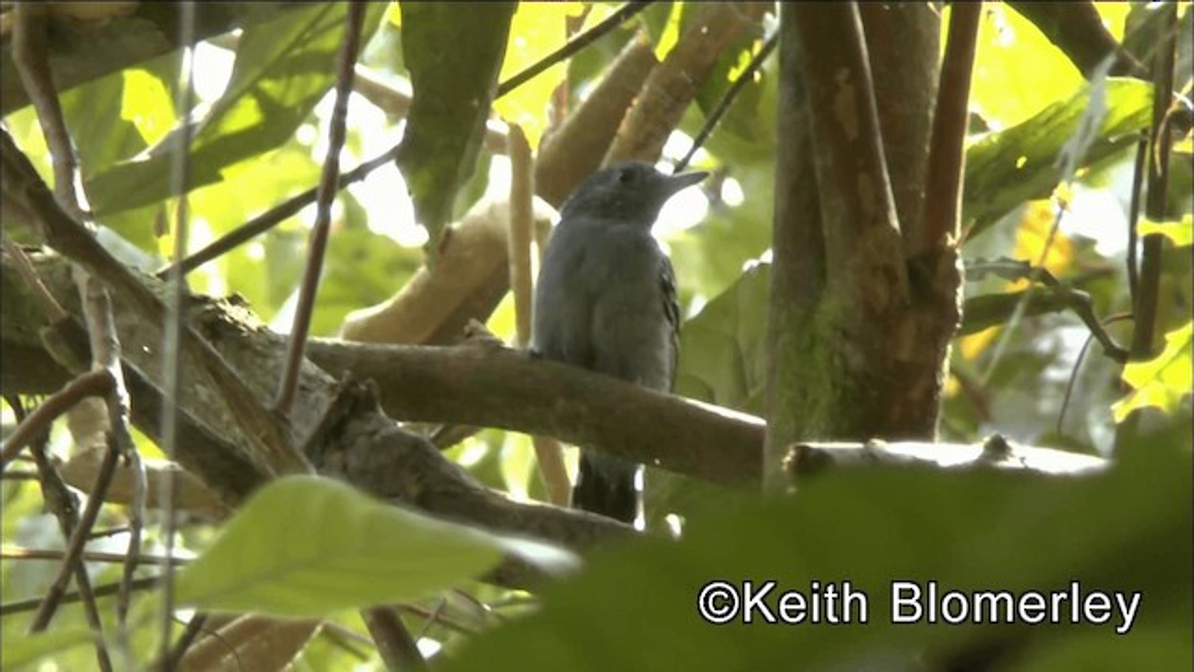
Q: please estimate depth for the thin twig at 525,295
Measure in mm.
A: 853 millimeters
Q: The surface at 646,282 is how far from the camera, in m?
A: 1.116 meters
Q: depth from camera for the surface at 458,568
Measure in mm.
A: 423 millimeters
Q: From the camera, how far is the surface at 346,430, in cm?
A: 59.2 centimeters
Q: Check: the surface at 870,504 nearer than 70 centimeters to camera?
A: Yep
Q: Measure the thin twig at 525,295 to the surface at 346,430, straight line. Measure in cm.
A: 26.5 centimeters
